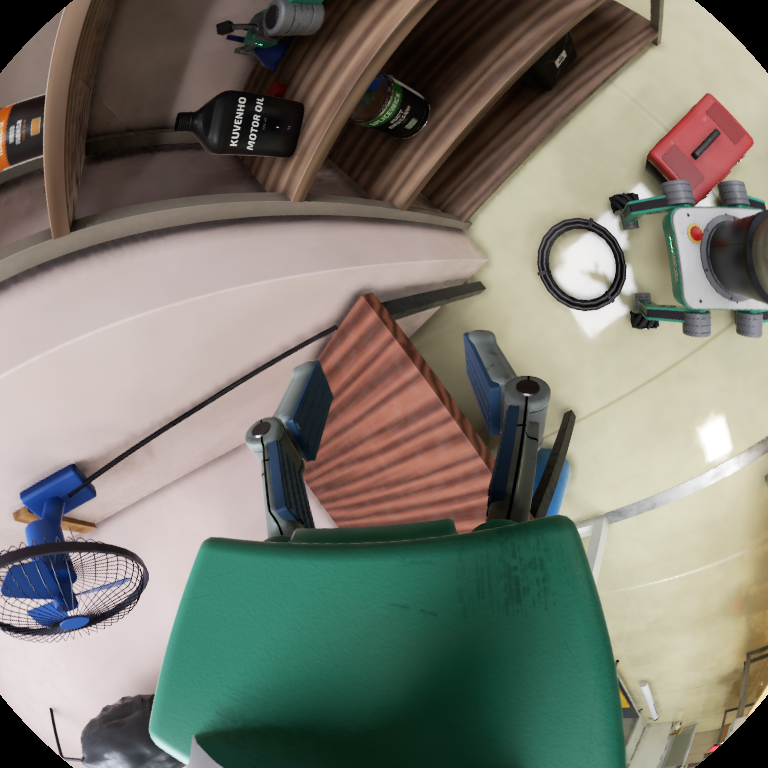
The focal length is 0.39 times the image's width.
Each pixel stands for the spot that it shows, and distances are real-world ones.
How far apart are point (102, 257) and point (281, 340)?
16.29 inches

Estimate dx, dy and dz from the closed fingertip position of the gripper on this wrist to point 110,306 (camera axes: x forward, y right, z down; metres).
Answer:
(0.131, -0.354, -0.097)

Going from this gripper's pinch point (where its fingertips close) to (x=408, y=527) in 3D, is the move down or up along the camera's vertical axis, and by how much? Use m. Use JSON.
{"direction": "down", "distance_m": 0.028}

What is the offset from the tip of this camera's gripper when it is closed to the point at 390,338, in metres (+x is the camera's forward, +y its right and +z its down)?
(0.499, 0.009, -0.094)

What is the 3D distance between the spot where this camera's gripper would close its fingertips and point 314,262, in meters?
0.448

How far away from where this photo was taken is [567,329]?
96.4 cm

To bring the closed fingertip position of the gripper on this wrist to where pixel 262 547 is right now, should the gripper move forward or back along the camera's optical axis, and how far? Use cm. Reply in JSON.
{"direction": "back", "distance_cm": 8.2}

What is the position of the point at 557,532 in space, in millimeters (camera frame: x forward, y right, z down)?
(35, 26, 22)

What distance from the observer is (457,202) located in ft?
3.127

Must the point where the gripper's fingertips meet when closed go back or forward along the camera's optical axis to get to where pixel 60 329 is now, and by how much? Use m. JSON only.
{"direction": "forward", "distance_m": 0.077}

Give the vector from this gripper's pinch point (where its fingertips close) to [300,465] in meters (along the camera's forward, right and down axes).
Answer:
(-0.020, -0.036, 0.033)

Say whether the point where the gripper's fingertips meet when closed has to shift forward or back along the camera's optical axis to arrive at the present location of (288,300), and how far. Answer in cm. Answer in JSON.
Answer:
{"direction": "forward", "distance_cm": 37.9}

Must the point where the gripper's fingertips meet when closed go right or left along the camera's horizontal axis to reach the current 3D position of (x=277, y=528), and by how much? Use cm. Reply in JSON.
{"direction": "left", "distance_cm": 3.3}

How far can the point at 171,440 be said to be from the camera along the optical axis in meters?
0.644

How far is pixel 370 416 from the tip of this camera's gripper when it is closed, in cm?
64.5

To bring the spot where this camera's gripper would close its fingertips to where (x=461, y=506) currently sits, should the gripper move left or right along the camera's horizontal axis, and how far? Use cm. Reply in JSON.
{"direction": "right", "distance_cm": 18.5}

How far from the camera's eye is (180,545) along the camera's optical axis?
834mm

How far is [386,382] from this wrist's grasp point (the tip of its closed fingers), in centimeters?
55.5

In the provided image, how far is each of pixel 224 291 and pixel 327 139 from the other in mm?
309

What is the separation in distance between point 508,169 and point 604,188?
0.353m
